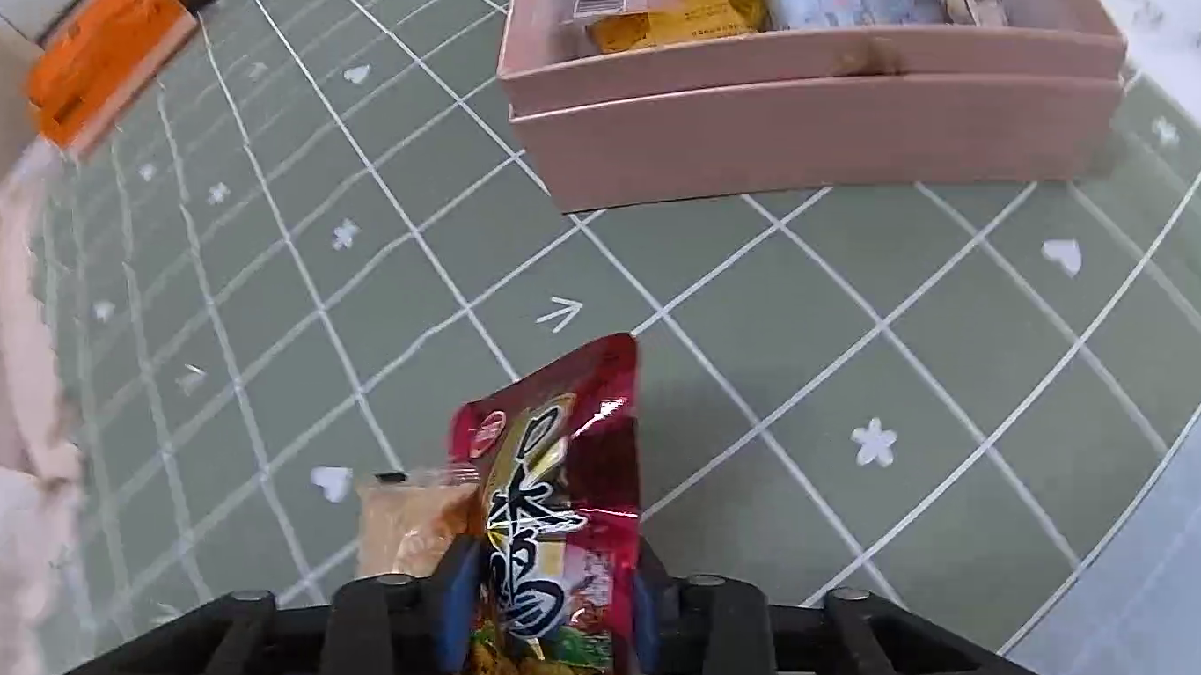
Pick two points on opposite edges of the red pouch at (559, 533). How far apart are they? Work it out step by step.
Physical size ~ 2.9 cm
Edges: (480, 535), (638, 532)
Size in the image = sqrt((638 - 480)**2 + (535 - 532)**2) = 158 px
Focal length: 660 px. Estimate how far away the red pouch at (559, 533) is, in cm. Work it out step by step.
Distance = focal length * physical size / size in the image = 660 * 2.9 / 158 = 12.1 cm
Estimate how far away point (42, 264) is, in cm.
37.4
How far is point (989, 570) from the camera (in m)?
0.143
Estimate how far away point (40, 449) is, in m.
0.281
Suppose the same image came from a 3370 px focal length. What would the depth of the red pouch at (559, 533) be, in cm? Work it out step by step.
Distance = focal length * physical size / size in the image = 3370 * 2.9 / 158 = 61.9 cm
